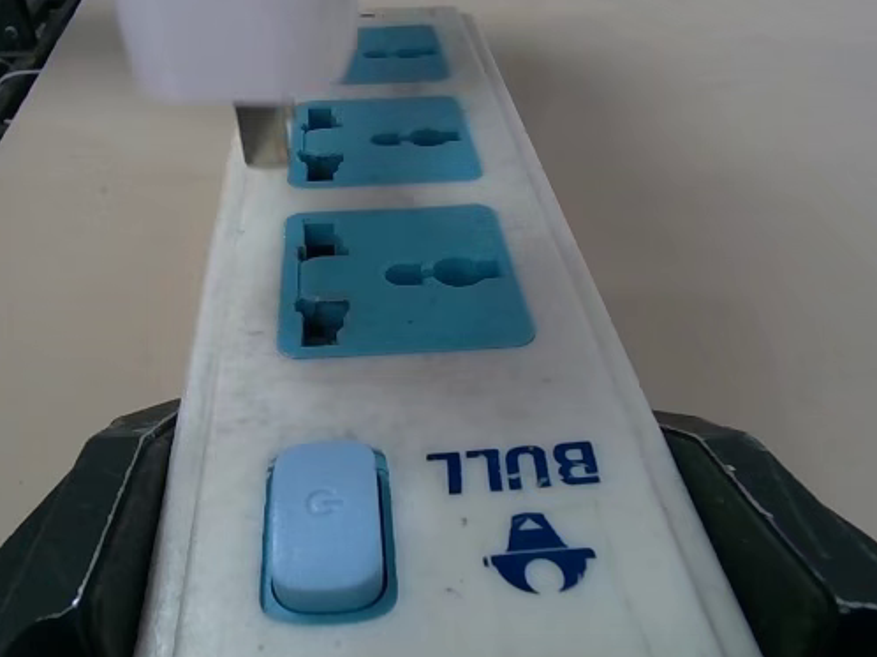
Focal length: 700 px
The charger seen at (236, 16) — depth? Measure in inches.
Estimated at 2.4 inches.
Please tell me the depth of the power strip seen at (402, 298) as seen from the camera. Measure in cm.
Looks like 8.9 centimeters.
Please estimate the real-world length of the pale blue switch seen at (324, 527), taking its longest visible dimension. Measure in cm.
Around 1.6 centimeters long.
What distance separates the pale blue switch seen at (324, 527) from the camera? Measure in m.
About 0.064 meters.
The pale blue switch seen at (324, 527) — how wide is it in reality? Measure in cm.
1.0 centimeters
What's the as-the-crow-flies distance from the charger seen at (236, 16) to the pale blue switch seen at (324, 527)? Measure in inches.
Roughly 1.8 inches in a straight line.
